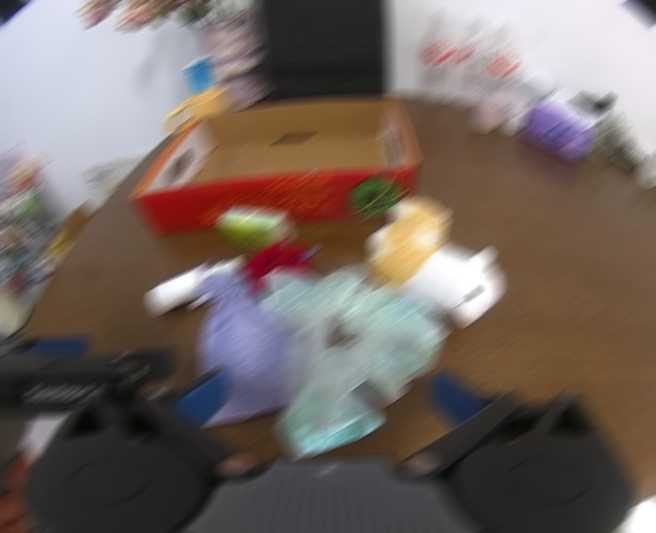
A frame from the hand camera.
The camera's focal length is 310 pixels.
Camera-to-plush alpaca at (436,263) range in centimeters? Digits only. 24.8
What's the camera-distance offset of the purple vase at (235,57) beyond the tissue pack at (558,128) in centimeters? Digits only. 11.2
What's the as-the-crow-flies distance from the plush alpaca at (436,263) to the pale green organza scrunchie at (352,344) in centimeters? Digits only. 9.7
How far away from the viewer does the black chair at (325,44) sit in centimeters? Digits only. 51.2
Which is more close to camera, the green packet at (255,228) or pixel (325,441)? pixel (325,441)
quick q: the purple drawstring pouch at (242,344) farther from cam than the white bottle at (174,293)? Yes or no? no
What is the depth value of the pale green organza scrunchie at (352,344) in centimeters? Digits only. 21.8
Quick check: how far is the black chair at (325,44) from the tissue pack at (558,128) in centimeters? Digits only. 48.6
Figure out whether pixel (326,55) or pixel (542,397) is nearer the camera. pixel (542,397)
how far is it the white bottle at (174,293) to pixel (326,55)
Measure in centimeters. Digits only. 53.6
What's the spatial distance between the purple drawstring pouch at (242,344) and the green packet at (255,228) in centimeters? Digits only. 12.0
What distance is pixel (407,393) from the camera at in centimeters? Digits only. 22.8
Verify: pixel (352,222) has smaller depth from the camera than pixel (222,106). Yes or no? yes
